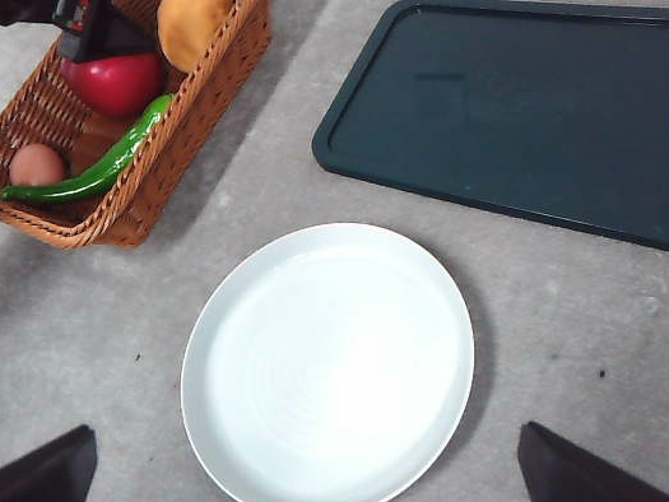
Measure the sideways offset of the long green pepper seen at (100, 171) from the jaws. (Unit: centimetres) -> Left: 16.3 centimetres
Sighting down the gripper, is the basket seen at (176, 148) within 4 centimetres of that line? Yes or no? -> No
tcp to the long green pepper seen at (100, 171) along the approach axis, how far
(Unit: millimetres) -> 357 millimetres
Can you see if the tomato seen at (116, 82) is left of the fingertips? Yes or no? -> Yes
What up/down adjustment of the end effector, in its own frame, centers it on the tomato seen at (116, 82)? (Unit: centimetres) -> Up: 7.1 centimetres
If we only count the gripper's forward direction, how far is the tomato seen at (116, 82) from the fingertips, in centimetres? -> 40.6 centimetres
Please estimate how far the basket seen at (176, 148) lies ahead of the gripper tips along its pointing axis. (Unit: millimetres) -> 356 millimetres
